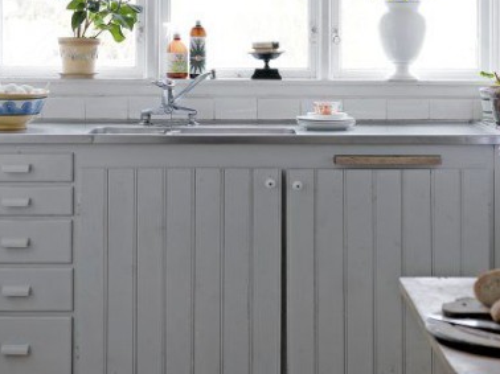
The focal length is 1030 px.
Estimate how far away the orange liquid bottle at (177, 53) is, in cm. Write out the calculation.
Opposite edges: (177, 33), (177, 79)
Actual size ≈ 19.5 cm
Apparent size = 79 - 33 = 46 px
Depth = focal length × actual size / apparent size = 1030 × 19.5 / 46 = 436.6 cm
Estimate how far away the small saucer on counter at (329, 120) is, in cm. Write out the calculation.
Opposite edges: (296, 121), (355, 121)
Actual size ≈ 23.2 cm
Apparent size = 355 - 296 = 59 px
Depth = focal length × actual size / apparent size = 1030 × 23.2 / 59 = 405.0 cm
